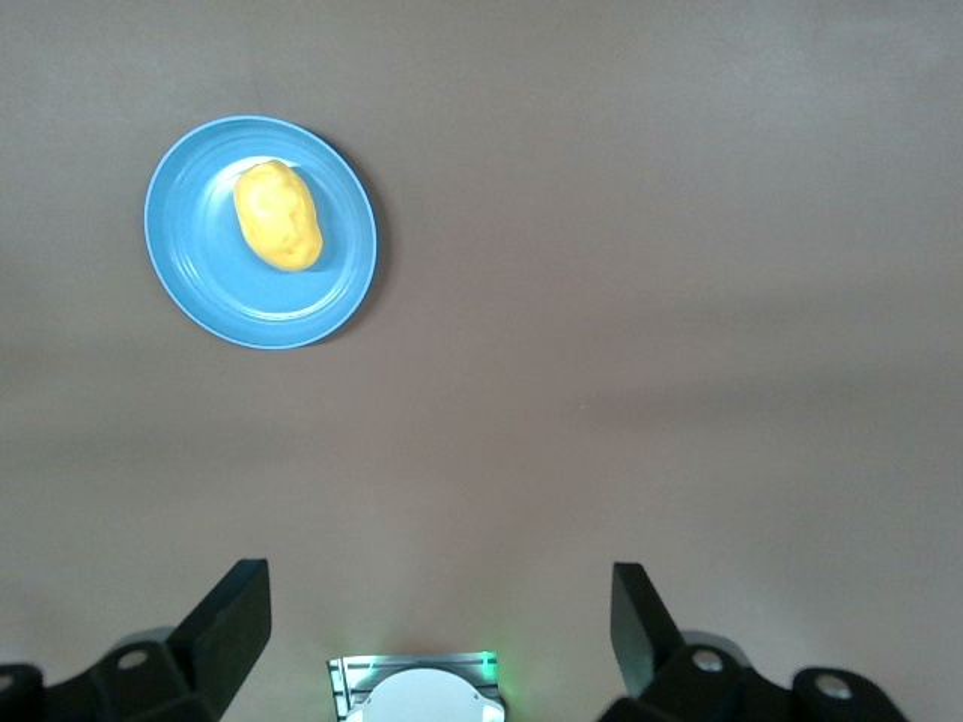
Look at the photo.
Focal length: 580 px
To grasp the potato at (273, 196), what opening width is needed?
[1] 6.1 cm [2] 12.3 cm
1
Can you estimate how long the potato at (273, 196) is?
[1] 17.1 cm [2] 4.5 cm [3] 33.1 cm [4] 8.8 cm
4
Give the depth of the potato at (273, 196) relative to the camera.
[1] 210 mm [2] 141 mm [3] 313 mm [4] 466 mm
4
